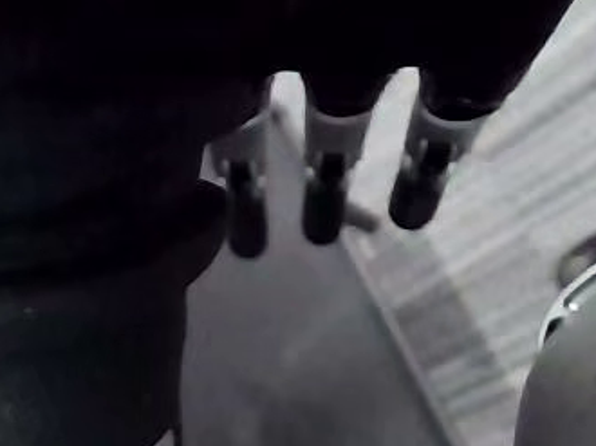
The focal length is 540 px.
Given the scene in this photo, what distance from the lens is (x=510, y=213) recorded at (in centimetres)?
61.1

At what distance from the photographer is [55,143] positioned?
49 millimetres

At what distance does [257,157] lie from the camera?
0.519 ft

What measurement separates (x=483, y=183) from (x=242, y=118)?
1.969 ft

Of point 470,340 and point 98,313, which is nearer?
point 98,313

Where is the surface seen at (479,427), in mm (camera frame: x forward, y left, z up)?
(604, -208, -232)

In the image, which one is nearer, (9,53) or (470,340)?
(9,53)

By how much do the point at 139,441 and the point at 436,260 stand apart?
2.004 ft

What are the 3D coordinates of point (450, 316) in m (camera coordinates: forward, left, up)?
(0.633, -0.178, -0.110)

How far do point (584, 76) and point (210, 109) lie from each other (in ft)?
2.032

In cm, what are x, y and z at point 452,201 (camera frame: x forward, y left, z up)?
(64.4, -17.8, 2.3)

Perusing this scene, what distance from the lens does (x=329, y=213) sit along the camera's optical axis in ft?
0.605

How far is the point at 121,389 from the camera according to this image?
6.3 centimetres

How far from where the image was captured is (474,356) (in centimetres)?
61.5

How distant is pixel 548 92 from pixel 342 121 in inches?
20.86

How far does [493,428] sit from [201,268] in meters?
0.621

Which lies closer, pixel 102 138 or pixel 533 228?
pixel 102 138

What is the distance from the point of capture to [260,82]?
0.074m

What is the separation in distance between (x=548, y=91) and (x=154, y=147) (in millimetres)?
626

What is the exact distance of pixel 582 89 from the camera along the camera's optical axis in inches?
23.10

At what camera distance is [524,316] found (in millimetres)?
592
